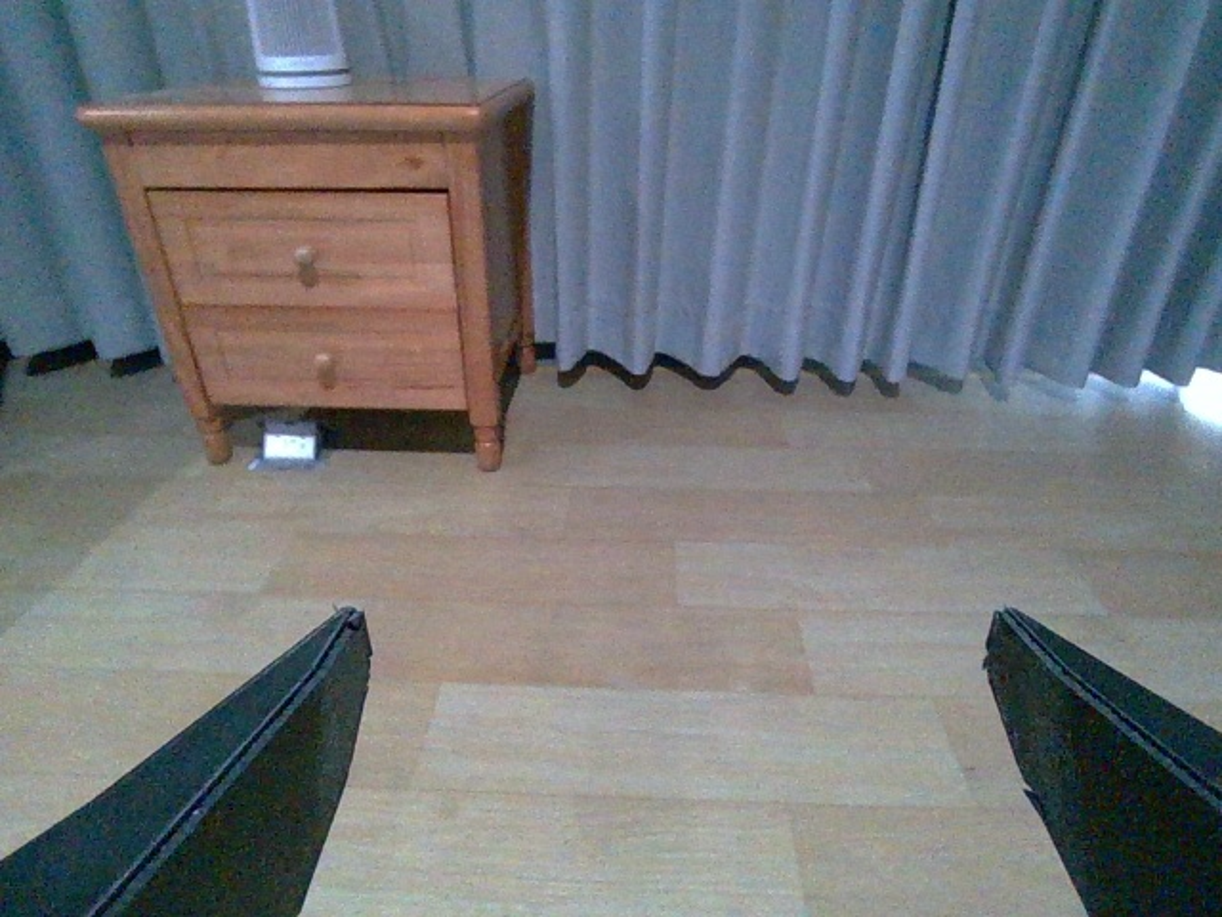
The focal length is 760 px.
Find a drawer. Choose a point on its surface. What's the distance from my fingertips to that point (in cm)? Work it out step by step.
Where the fingertips would meet: pixel (671, 638), depth ~ 10.0 cm
Drawer: pixel (239, 247), depth ~ 92.3 cm
Forward = object depth - fingertip depth = 92.3 - 10.0 = 82.3 cm
Right of the fingertips ~ -46.2 cm
Down from the fingertips ~ -29.2 cm
Total distance = sqrt(forward**2 + right**2 + down**2) = sqrt(82.3**2 + (-46.2)**2 + (-29.2)**2) = 98.8 cm
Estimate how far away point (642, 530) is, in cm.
103.6
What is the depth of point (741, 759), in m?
0.721
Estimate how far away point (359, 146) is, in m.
0.867
